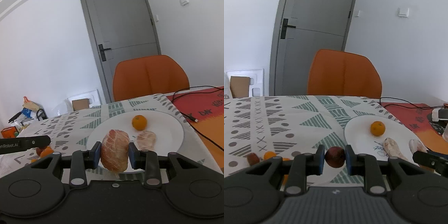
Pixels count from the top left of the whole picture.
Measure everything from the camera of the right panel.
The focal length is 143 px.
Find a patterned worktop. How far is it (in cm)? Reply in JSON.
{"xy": [264, 120], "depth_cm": 31.8}
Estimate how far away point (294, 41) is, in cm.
137.7
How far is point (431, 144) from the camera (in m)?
0.383
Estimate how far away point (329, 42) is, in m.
1.538
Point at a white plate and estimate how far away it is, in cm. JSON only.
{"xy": [356, 132], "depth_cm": 32.8}
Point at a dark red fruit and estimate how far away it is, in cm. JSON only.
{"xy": [335, 156], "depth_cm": 13.0}
